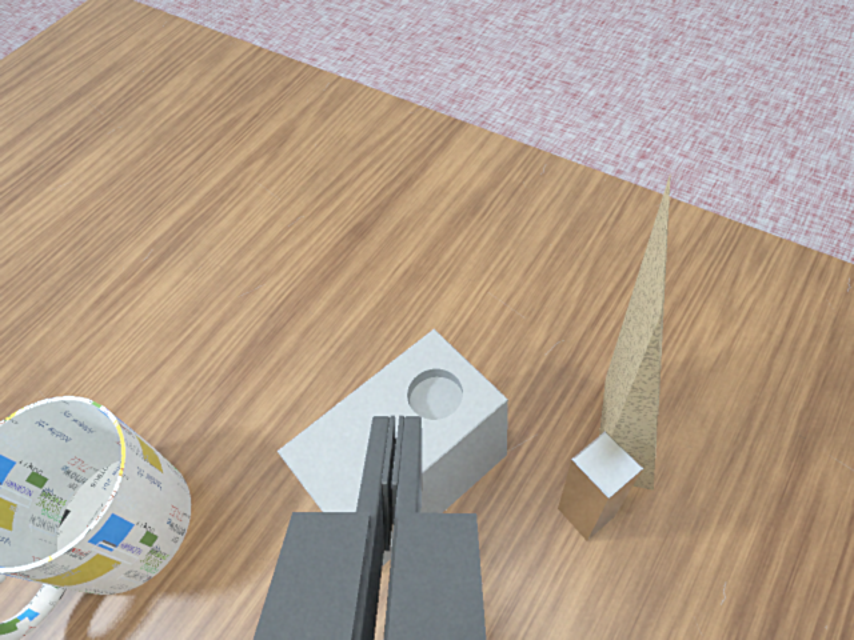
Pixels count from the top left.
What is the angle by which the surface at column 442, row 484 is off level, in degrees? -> 90
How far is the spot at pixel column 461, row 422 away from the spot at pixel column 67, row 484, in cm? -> 21.1
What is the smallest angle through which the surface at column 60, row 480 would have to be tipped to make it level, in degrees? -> 87
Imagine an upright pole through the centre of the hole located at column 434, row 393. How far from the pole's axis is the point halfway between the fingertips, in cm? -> 5.8
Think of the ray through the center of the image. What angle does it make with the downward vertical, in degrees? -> 33
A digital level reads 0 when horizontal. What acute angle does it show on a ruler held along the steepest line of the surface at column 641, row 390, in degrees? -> 90
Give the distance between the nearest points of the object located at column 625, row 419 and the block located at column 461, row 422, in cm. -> 4.4
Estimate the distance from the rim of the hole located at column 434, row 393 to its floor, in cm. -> 0.8
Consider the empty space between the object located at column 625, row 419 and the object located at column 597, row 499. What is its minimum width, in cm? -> 0.6
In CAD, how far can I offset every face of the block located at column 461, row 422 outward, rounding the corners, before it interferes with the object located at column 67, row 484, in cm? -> 6.3
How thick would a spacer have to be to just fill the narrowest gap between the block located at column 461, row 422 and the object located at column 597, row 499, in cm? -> 3.5
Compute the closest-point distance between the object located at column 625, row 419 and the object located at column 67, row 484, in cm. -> 20.0
